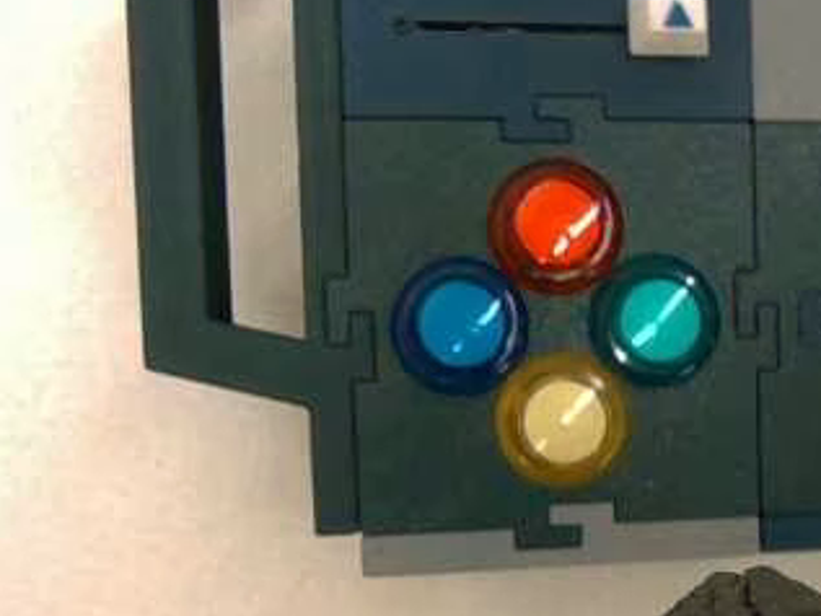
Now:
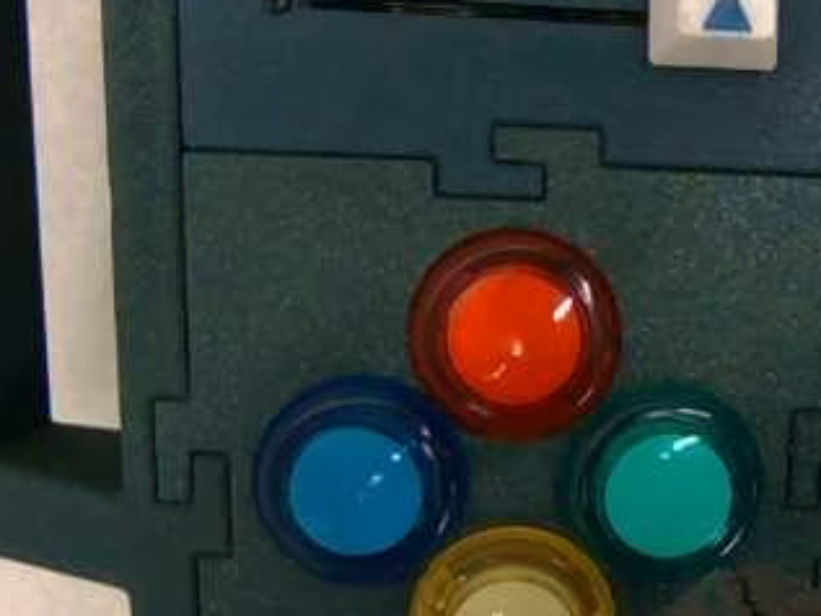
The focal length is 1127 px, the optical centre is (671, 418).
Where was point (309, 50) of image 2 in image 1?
[421, 55]
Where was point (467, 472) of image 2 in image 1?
[529, 316]
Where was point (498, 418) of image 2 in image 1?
[546, 280]
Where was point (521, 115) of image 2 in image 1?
[553, 90]
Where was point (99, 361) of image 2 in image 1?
hidden
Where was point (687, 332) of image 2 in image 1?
[664, 223]
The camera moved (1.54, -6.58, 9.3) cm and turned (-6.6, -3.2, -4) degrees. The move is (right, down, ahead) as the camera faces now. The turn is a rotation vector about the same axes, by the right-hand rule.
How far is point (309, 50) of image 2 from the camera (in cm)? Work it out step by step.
Match in image 1: (421, 55)
Lens distortion: small
Corrected for the turn = (421, 55) rotated by (6.6, 3.2, 4) degrees = (508, -105)
Shift in x = 508 - 309 = 199 px
Pixels from centre = 508 - 671 = -163 px
Depth = (focal length * move right - pixels from centre * move ahead) / shift = (1127 * 1.54 - (-163) * 9.3) / 199 = (1735.58 - (-1515.9)) / 199 = 3251.48 / 199 = 16.3 cm
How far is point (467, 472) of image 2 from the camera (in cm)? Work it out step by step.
Match in image 1: (529, 316)
Lens distortion: small
Corrected for the turn = (529, 316) rotated by (6.6, 3.2, 4) degrees = (603, 176)
Shift in y = 176 - 472 = -296 px
Pixels from centre = 176 - 418 = -242 px
Depth = (focal length * move down - pixels from centre * move ahead) / shift = (1127 * (-6.58) - (-242) * 9.3) / (-296) = (-7415.66 - (-2250.6)) / (-296) = -5165.06 / (-296) = 17.4 cm
